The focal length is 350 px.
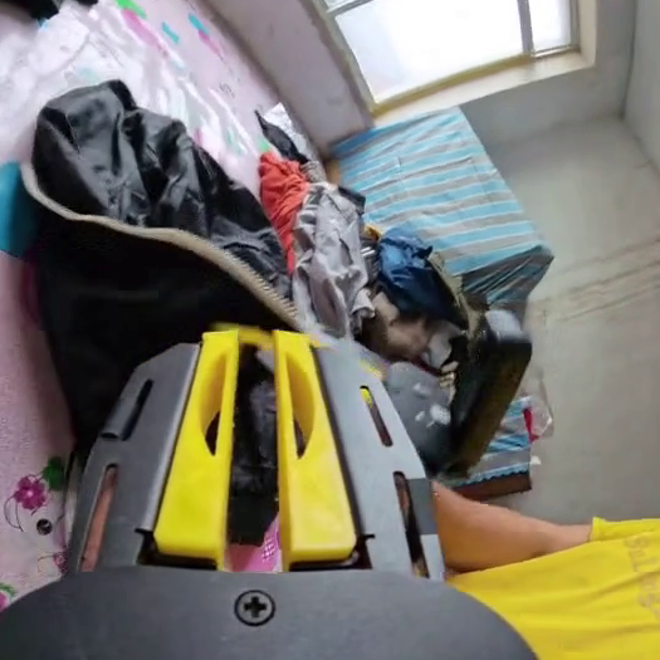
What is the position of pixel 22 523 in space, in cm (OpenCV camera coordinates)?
(-24.3, 16.3, 18.6)

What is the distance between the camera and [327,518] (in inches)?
2.66

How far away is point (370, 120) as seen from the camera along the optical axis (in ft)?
7.203

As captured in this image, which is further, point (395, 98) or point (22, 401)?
point (395, 98)

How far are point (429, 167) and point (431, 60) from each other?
0.903 m

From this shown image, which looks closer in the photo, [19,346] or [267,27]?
[19,346]

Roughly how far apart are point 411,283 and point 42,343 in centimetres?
112.3

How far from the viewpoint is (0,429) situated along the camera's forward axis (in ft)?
0.646

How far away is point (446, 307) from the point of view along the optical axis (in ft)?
4.167

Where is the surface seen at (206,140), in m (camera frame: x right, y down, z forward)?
(-0.272, -0.459, 0.740)

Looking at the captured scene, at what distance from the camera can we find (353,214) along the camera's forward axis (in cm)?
112.8

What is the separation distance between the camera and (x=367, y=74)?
6.853 ft

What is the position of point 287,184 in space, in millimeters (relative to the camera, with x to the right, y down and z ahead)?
(-108, -413, 954)

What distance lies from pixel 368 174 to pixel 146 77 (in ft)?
5.585

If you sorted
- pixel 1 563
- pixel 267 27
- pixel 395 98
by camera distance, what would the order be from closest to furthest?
pixel 1 563
pixel 267 27
pixel 395 98

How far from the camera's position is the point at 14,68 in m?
0.262

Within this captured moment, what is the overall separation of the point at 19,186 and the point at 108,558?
412 mm

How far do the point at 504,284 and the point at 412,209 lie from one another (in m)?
0.625

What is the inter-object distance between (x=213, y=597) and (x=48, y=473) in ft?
0.991

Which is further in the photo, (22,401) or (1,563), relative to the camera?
(22,401)

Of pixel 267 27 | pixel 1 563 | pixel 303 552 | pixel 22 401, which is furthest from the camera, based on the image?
pixel 267 27

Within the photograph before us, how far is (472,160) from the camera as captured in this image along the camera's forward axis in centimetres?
191.6

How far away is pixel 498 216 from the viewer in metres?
1.752
